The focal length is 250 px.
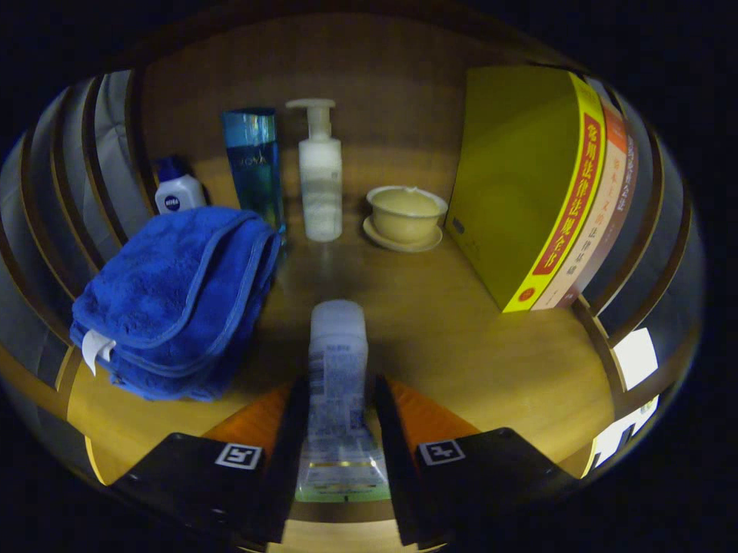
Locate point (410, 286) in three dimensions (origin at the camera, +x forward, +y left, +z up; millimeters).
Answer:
(245, -41, -11)

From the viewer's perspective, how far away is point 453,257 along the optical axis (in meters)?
0.287

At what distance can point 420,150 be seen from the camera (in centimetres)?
26.9

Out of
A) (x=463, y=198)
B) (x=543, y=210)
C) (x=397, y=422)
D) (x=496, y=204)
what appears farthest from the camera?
(x=463, y=198)

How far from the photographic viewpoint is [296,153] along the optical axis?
25.8 cm

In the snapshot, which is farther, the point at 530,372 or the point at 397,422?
the point at 530,372

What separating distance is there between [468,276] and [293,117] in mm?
286

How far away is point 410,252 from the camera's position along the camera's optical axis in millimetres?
275

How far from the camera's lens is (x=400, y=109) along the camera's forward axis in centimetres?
22.8

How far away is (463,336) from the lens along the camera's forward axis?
0.202 meters

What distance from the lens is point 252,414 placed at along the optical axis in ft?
0.283

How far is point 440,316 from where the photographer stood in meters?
0.218

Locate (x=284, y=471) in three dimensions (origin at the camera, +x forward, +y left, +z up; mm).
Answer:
(49, 23, -67)

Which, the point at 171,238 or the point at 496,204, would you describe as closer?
the point at 171,238

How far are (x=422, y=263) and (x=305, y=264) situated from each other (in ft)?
0.417

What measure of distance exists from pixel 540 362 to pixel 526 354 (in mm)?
20

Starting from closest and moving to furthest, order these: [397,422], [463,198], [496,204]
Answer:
[397,422]
[496,204]
[463,198]

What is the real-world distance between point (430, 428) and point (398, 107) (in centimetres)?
32.6

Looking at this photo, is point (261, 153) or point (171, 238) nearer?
point (171, 238)

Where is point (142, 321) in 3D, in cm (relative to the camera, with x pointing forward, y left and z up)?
(10.8, 14.1, -3.1)

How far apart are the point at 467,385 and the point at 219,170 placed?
0.382 metres

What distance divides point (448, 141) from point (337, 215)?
178mm

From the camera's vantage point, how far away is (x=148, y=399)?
110mm
